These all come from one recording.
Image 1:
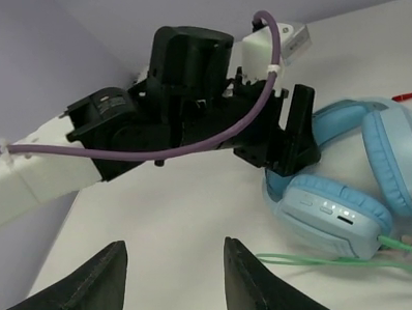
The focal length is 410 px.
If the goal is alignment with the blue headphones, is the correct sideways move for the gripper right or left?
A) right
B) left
A)
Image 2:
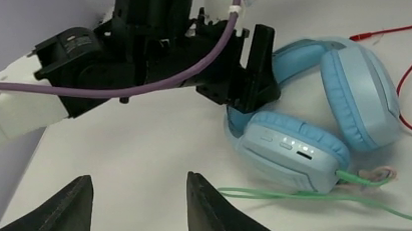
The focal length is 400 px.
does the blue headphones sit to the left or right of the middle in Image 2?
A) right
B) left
A)
